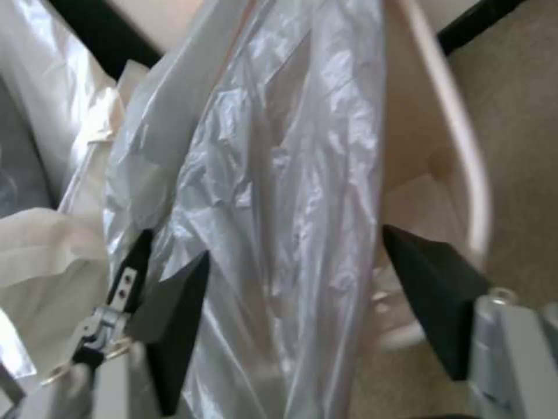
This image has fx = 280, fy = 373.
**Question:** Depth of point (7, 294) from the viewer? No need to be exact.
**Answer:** 0.36m

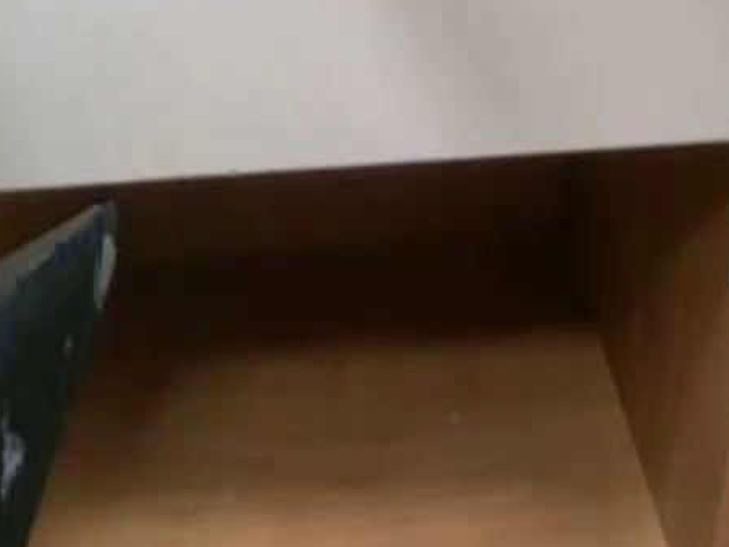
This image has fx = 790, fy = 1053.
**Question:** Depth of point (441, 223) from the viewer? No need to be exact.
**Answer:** 0.64m

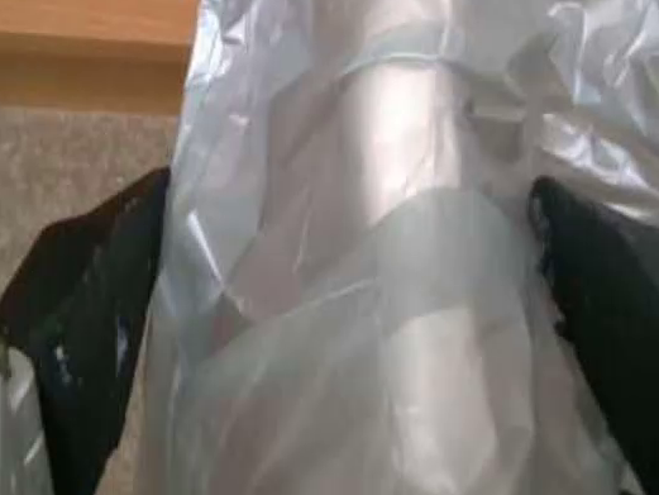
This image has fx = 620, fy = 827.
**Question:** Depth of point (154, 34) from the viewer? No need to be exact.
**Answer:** 0.34m

